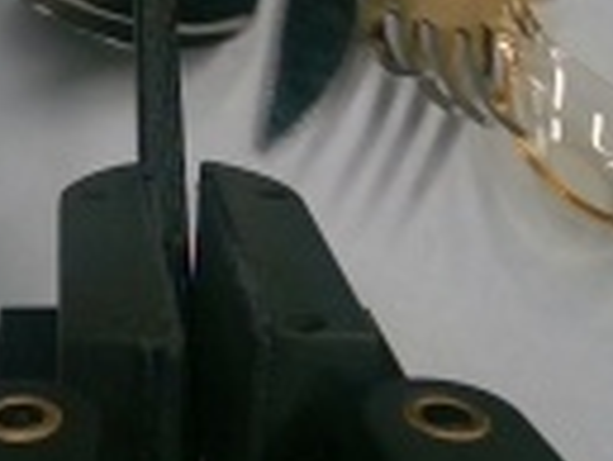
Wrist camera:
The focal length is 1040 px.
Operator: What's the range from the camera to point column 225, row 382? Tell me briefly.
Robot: Around 9 centimetres.
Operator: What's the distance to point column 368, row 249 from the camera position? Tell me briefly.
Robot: I'd say 16 centimetres.
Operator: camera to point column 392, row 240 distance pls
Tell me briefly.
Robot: That's 17 centimetres.
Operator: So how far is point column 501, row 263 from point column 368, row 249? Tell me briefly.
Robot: Straight line: 2 centimetres.
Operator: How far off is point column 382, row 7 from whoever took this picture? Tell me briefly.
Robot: Somewhere near 19 centimetres.
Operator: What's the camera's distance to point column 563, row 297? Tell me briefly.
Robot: That's 17 centimetres.
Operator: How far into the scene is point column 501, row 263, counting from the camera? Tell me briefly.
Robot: Roughly 17 centimetres from the viewpoint.
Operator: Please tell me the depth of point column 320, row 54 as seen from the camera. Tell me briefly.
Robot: The camera is 18 centimetres from point column 320, row 54.
